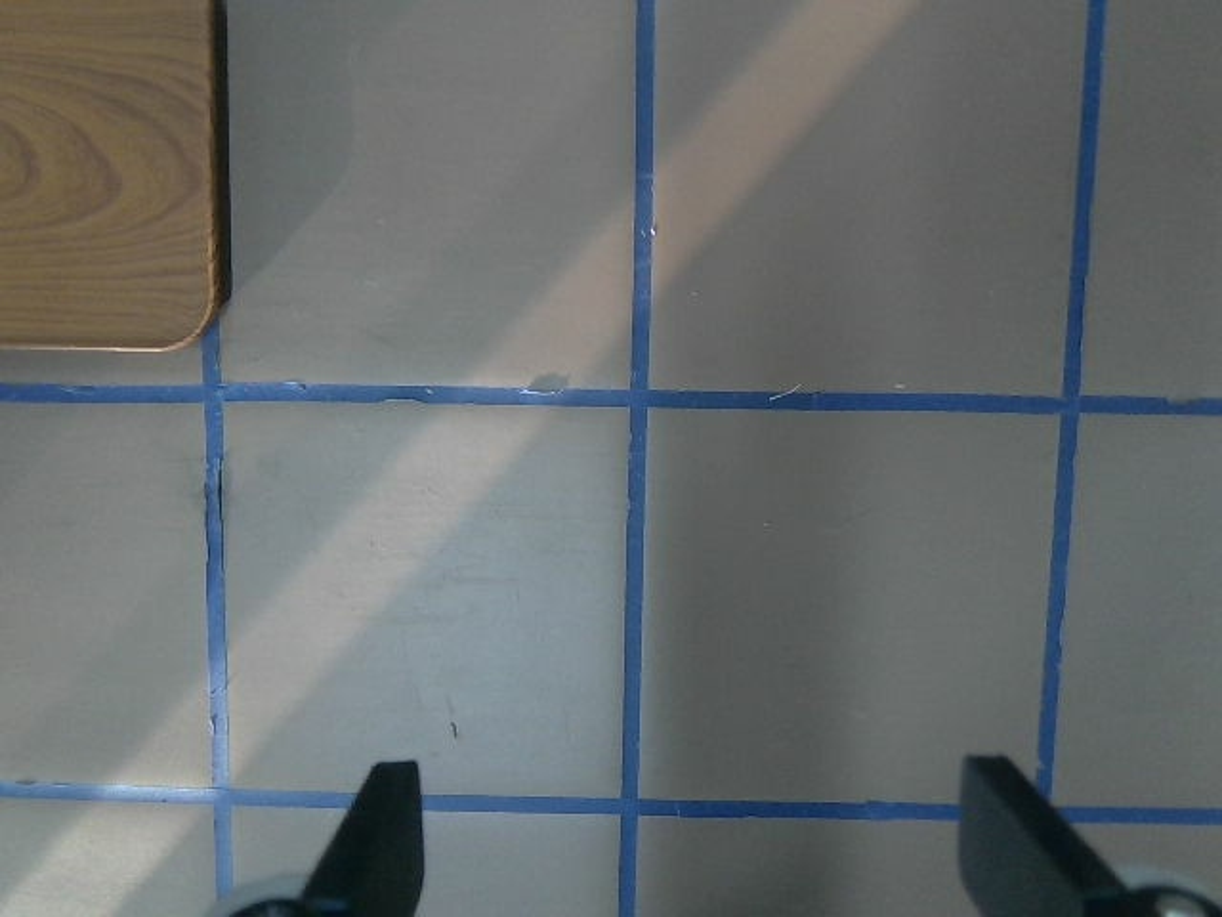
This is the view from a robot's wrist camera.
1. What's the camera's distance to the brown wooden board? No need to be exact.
~19 in
